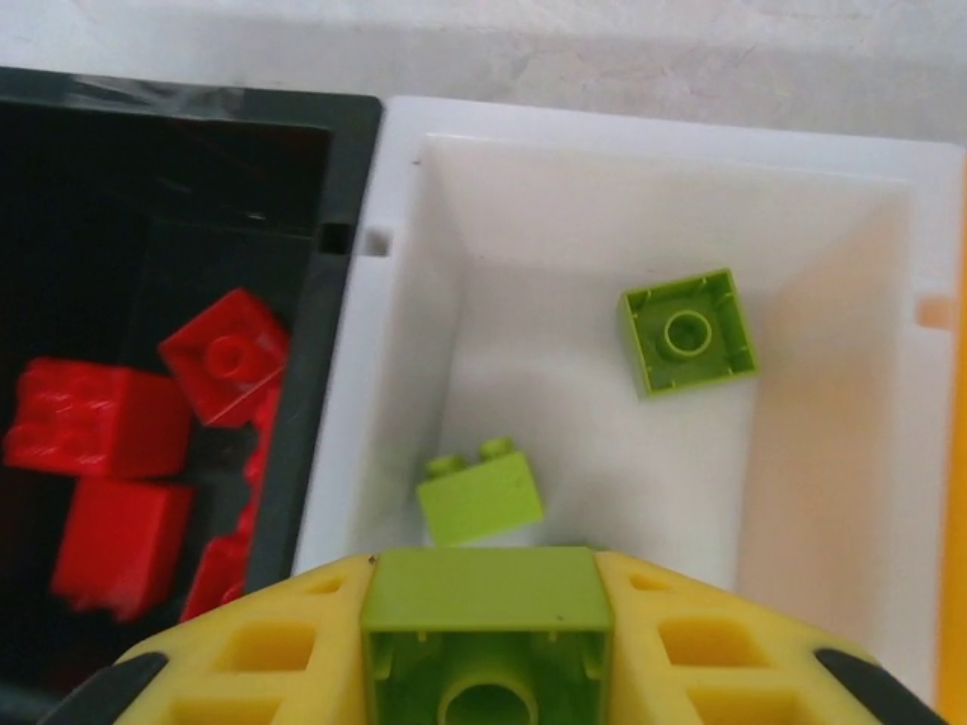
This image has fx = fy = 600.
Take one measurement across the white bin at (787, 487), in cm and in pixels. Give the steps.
Physical size ≈ 12.0 cm
Edge pixels: (343, 310), (948, 425)
Apparent size = sqrt((948 - 343)^2 + (425 - 310)^2) = 616 px
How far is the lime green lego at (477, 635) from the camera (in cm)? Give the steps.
Physical size ≈ 2.8 cm
Edge pixels: (363, 635), (611, 635)
Apparent size = 611 - 363 = 248 px
Distance = focal length * physical size / apparent size = 600 * 2.8 / 248 = 6.8 cm
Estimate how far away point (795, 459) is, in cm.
15.2
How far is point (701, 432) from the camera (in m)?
0.187
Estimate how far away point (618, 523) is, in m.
0.186
